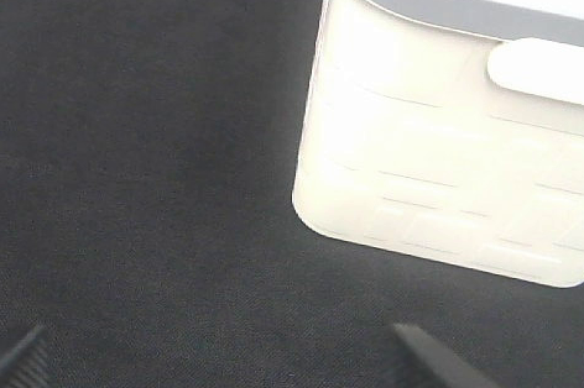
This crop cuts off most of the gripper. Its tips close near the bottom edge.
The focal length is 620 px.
To reach the white box at (462, 119), the hand has to go right.
Projected onto the approach axis, the distance from the fingertips to the white box at (462, 119) comes to 21.7 centimetres.
